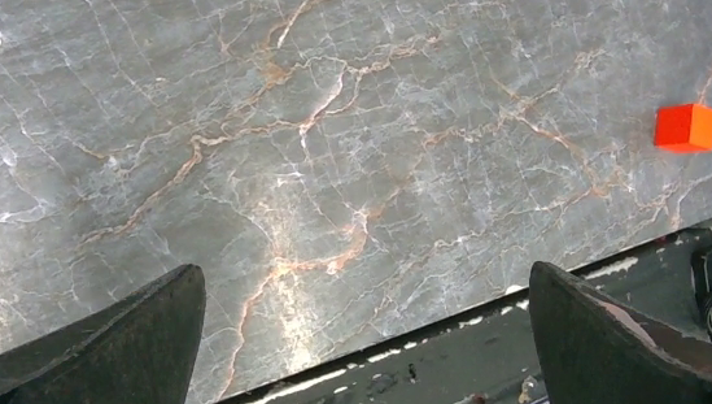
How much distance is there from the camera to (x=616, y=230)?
0.343m

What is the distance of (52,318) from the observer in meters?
0.218

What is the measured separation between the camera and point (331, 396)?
10.39 inches

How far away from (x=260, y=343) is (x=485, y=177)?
146 millimetres

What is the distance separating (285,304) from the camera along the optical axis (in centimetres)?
25.6

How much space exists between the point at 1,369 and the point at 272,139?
178mm

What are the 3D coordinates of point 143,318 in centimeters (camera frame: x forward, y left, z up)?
(10.9, 4.1, -2.3)

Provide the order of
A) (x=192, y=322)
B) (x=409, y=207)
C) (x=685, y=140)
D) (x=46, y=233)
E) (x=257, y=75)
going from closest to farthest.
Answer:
(x=192, y=322) < (x=46, y=233) < (x=257, y=75) < (x=409, y=207) < (x=685, y=140)

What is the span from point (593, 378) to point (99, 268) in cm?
19.0

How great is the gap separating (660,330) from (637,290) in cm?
28.4

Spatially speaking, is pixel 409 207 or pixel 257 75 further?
pixel 409 207

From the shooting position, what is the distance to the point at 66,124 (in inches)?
8.65

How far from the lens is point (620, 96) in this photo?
34.4 centimetres

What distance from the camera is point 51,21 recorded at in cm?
21.8

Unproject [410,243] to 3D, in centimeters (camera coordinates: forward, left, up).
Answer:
(28.3, -2.8, -2.1)

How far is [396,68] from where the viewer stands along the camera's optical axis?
0.279 meters

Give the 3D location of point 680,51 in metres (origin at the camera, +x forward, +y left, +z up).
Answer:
(0.368, -0.217, 0.101)

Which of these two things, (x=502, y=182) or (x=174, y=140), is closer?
(x=174, y=140)

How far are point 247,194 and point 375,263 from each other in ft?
0.233

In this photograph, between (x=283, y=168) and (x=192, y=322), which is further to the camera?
(x=283, y=168)

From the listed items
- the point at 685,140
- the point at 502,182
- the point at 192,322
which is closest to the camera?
the point at 192,322

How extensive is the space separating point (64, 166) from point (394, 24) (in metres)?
0.163

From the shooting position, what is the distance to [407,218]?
0.282 metres
